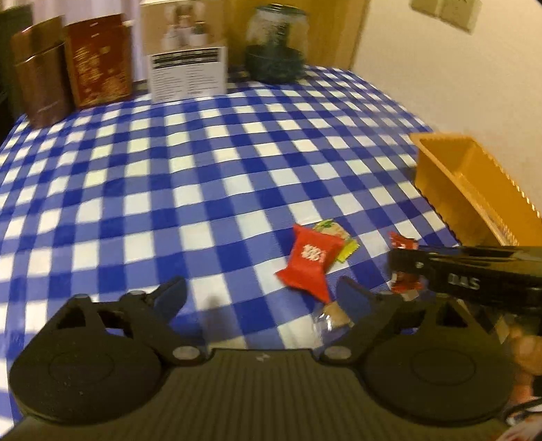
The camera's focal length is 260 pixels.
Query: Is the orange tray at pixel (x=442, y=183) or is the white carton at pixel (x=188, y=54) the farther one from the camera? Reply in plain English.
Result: My answer is the white carton.
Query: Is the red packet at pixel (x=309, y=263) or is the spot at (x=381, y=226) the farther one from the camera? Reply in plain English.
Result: My answer is the spot at (x=381, y=226).
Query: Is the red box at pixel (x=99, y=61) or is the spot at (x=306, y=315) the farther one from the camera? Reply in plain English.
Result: My answer is the red box at pixel (x=99, y=61).
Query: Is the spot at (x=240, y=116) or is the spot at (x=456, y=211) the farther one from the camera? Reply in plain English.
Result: My answer is the spot at (x=240, y=116).
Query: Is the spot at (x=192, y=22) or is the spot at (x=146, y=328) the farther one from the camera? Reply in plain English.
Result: My answer is the spot at (x=192, y=22).
